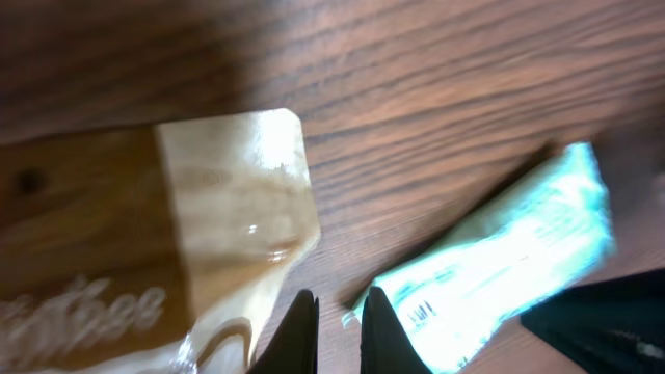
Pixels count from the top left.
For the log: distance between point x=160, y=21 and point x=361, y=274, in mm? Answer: roughly 126 mm
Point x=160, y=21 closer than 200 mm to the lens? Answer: yep
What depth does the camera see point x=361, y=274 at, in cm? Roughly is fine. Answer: roughly 16 cm
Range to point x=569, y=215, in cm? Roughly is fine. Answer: roughly 15 cm
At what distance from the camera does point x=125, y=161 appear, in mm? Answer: roughly 100 mm
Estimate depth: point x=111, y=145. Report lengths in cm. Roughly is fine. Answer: roughly 10 cm
